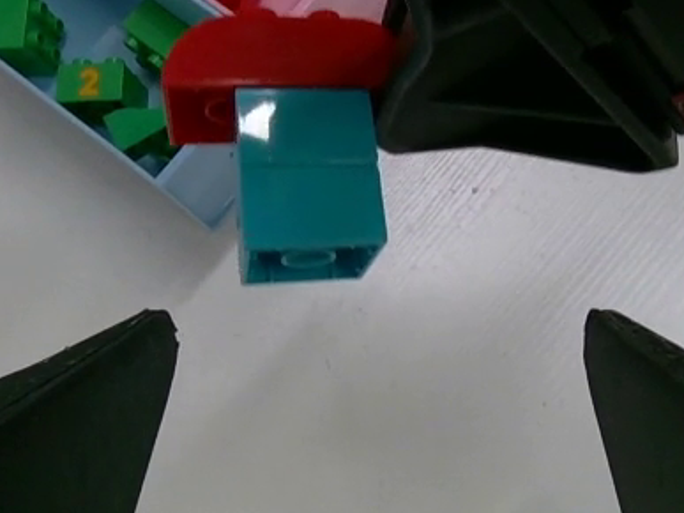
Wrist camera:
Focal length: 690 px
What's the approach distance from the fingertips to the teal lego at (311, 202)? Use a full sentence.

Depth-wise, along the approach, the teal lego at (311, 202) lies in front of the fingers by 2.3 centimeters.

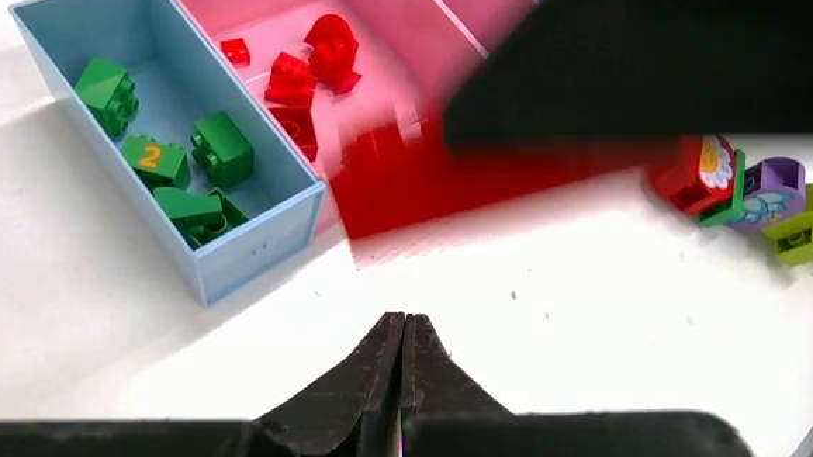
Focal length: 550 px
What's the approach distance from the fingertips to the green lego at (104, 87)? Use a full sentence.

Depth-wise, along the approach, the green lego at (104, 87) lies in front of the fingers by 18.9 centimeters.

